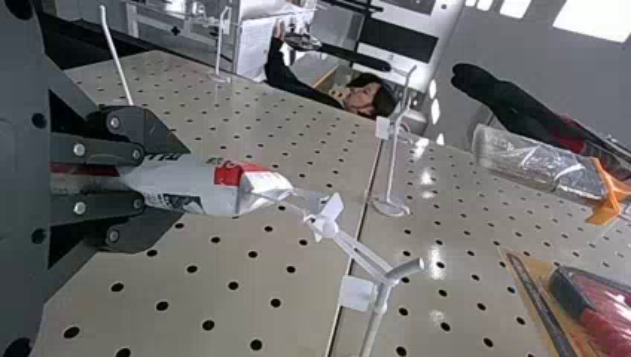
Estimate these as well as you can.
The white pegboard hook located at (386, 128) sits 27.9 cm from the camera.
